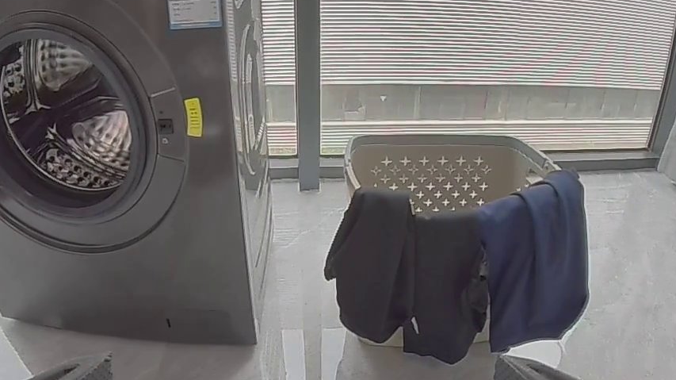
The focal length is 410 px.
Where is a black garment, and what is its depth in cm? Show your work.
Location: (368, 265)
Edge pixels: (325, 265), (414, 265)
Size in pixels = 414 - 325 = 89 px
Real size ~ 13.7 cm
Distance from the camera = focal length * real size / size in pixels = 410 * 13.7 / 89 = 63.1 cm
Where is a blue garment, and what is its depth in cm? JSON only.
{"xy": [537, 227], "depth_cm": 56.2}
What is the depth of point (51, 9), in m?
0.500
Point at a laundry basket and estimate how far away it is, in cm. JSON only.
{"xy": [442, 172], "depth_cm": 84.5}
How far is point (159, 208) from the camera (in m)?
0.625
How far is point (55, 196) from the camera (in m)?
0.671
